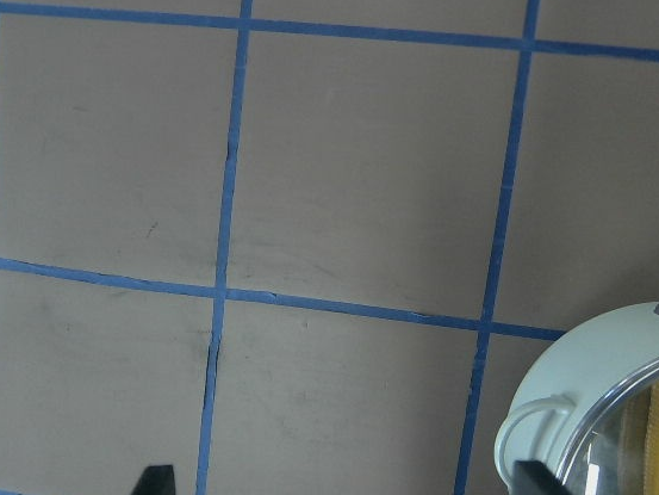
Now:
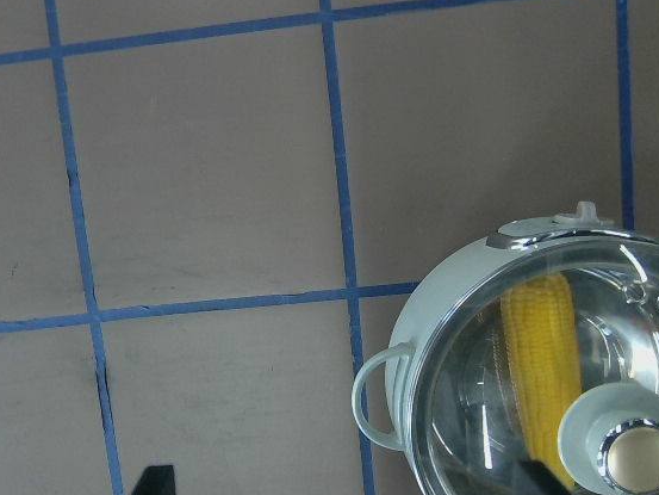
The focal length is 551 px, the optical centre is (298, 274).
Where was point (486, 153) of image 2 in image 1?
[658, 216]
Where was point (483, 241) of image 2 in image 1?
[647, 307]
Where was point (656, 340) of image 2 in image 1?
out of view
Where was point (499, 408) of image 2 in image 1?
[613, 474]
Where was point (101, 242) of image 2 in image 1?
[245, 221]
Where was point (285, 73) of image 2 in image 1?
[471, 93]
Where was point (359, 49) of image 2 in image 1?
[552, 84]
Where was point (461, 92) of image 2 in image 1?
[647, 150]
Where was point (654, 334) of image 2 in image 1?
out of view
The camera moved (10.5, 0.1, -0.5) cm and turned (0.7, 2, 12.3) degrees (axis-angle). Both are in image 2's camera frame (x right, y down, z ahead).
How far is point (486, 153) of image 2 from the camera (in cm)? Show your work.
Same point in image 1: (658, 216)
Lens distortion: small
Without the rotation = (658, 216) rotated by (-0.7, -2, -12.3) degrees = (611, 152)
Shift in x = 611 - 486 = 125 px
Pixels from centre = 611 - 298 = 313 px
Depth = (focal length * move right - pixels from centre * move ahead) / shift = (551 * 10.5 - 313 * (-0.5)) / 125 = (5785.5 - (-156.5)) / 125 = 5942 / 125 = 47.5 cm
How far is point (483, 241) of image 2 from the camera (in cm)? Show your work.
Same point in image 1: (647, 307)
Lens distortion: small
Without the rotation = (647, 307) rotated by (-0.7, -2, -12.3) degrees = (620, 241)
Shift in x = 620 - 483 = 137 px
Pixels from centre = 620 - 298 = 322 px
Depth = (focal length * move right - pixels from centre * move ahead) / shift = (551 * 10.5 - 322 * (-0.5)) / 137 = (5785.5 - (-161)) / 137 = 5946.5 / 137 = 43.4 cm
